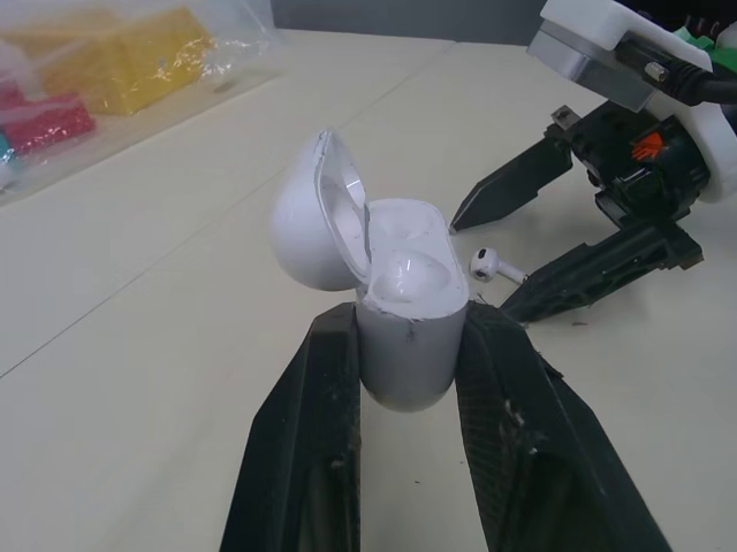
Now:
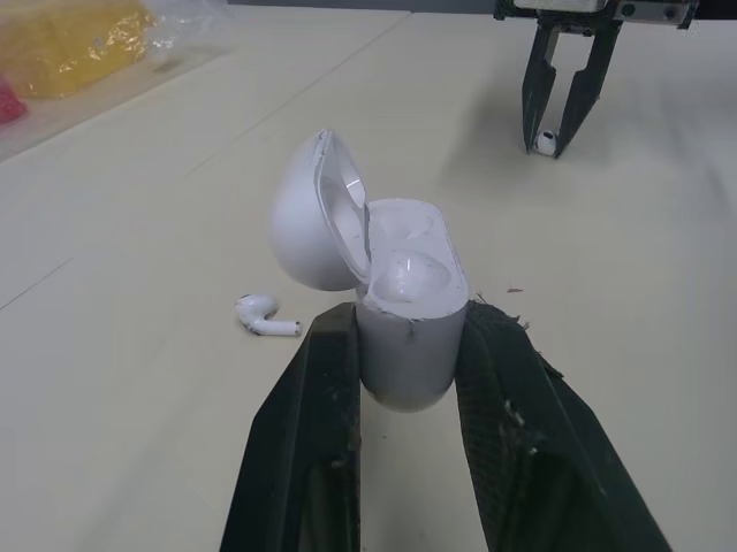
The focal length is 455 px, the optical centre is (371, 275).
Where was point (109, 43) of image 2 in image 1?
[177, 64]
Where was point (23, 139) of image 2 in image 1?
[96, 153]
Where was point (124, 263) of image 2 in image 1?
[199, 277]
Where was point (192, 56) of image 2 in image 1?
[249, 78]
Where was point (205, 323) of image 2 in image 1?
[281, 338]
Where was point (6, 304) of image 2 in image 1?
[92, 309]
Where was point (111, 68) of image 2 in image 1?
[174, 87]
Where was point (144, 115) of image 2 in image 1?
[206, 134]
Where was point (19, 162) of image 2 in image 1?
[93, 175]
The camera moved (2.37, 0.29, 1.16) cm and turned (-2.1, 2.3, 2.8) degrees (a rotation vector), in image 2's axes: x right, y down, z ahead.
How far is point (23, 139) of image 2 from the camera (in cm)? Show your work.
Same point in image 1: (96, 153)
Lens distortion: too large to triangulate
Depth by eye: about 36.8 cm
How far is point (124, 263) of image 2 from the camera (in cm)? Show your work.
Same point in image 1: (199, 277)
Lens distortion: small
With the camera's turn undone = (199, 277) rotated by (2.1, -2.3, -2.8) degrees = (178, 269)
Disparity in x = 178 - 124 = 54 px
Pixels from centre = 178 - 371 = -193 px
Depth = (focal length * move right - pixels from centre * move ahead) / disparity = (455 * 2.37 - (-193) * 1.16) / 54 = (1078.35 - (-223.88)) / 54 = 1302.23 / 54 = 24.1 cm
